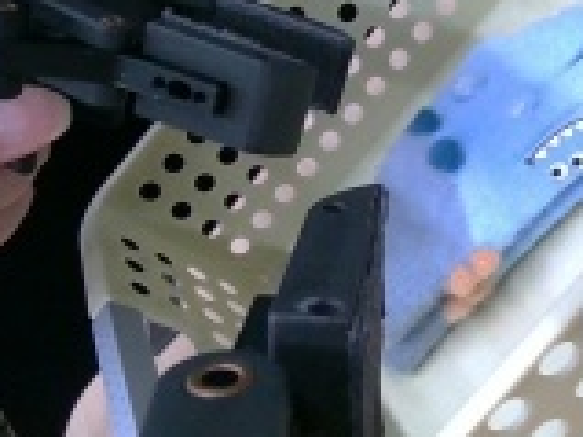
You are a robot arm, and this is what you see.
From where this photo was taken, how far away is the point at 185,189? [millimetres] Close to 327 mm.
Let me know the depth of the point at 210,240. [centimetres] Close to 34.4 cm.
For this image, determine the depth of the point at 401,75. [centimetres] The depth is 33.2 cm.
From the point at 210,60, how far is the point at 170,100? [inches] Best guess: 0.5 in.
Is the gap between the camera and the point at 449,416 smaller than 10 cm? nope
